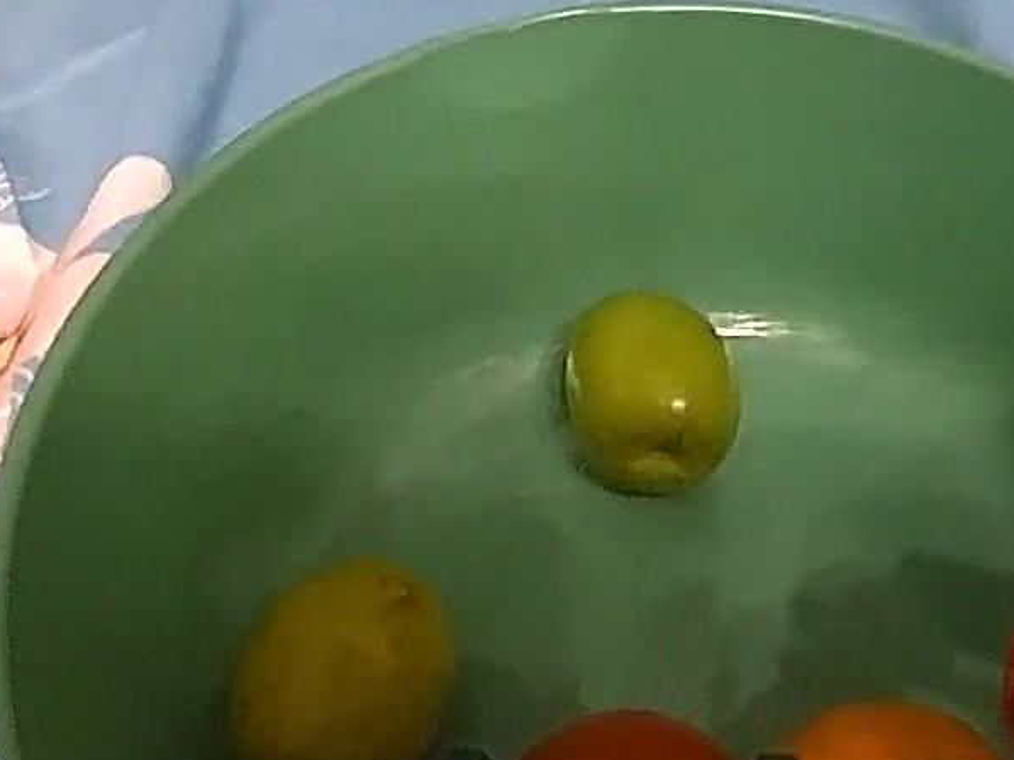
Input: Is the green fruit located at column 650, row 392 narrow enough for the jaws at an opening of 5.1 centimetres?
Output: Yes.
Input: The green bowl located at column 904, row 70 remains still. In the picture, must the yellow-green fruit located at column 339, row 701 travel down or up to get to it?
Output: up
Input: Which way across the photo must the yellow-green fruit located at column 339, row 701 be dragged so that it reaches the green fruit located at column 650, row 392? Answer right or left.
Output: right
